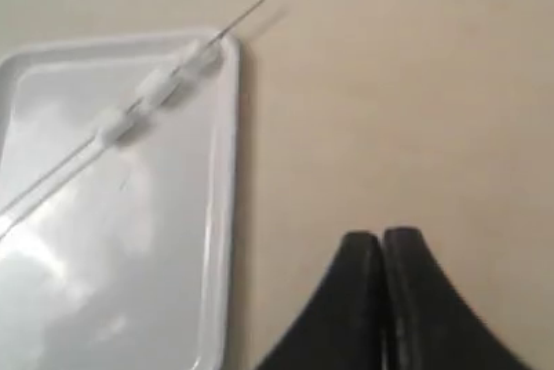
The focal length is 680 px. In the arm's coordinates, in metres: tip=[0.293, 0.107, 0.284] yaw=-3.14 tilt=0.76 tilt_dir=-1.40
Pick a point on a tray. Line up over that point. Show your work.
Tray: pixel (94, 307)
Going straight down, the gripper lands at: (449, 350)
Offset right in the picture ≈ -0.221 m
Offset up in the picture ≈ 0.024 m
Picture right, in the arm's axes = (cos(yaw), sin(yaw)) = (cos(-3.14), sin(-3.14)) = (-1.000, -0.002)
Picture up, in the arm's axes = (-sin(yaw), cos(yaw)) = (0.002, -1.000)
Move = offset right × picture right + offset up × picture up = -0.221 × (-1.000, -0.002) + 0.024 × (0.002, -1.000) = (0.221, -0.024) m
New position = tip + move = (0.293, 0.107) + (0.221, -0.024) = (0.514, 0.083) m
Distance to move = √(0.221² + (-0.024)²) = 0.222 m
Lined up to begin with (within 0.02 m)? 0.222 ≥ 0.02, so no
